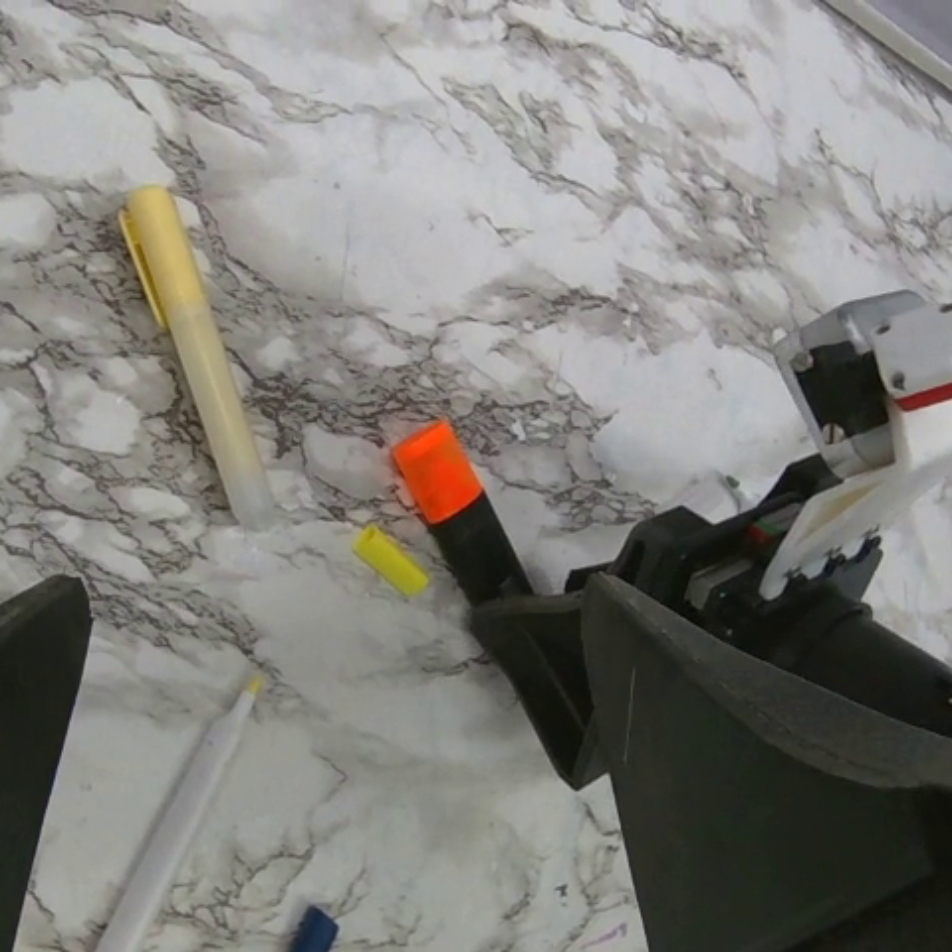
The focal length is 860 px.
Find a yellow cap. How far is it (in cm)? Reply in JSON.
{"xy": [381, 554], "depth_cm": 32.3}
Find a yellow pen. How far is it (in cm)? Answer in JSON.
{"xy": [153, 229], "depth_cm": 28.0}
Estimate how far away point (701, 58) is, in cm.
44.6
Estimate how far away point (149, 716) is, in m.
0.286
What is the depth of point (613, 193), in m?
0.407
